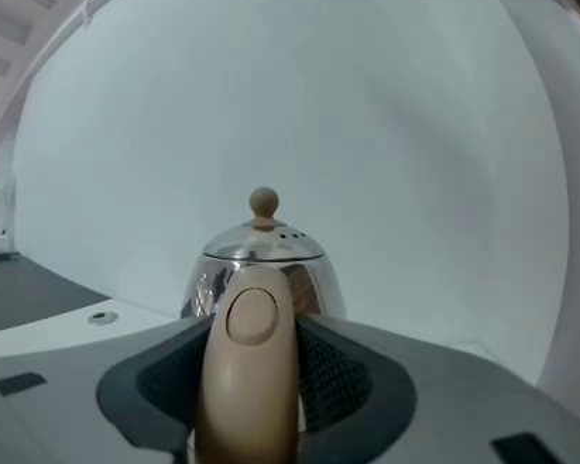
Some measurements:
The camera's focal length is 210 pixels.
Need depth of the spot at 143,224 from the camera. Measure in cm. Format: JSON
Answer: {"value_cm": 41.8}
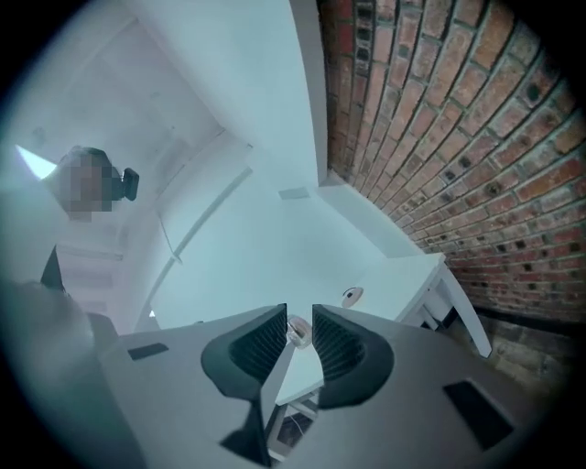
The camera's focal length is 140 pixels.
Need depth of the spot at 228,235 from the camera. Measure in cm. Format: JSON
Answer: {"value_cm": 118.9}
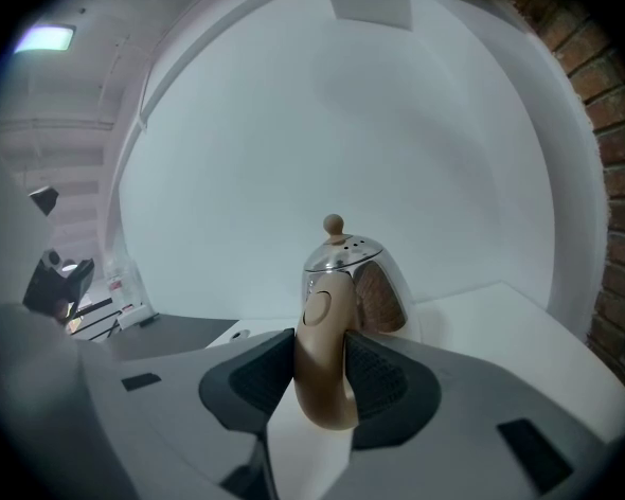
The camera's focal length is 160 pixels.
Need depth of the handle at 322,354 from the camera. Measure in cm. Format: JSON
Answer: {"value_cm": 9.2}
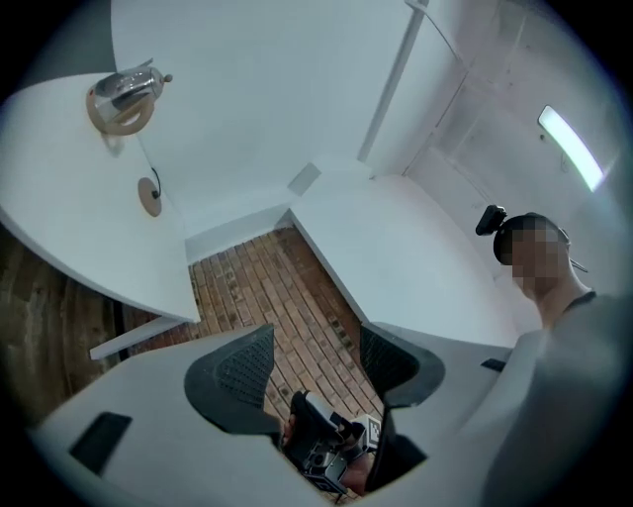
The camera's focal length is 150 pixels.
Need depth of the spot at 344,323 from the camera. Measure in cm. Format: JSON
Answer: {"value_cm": 79.1}
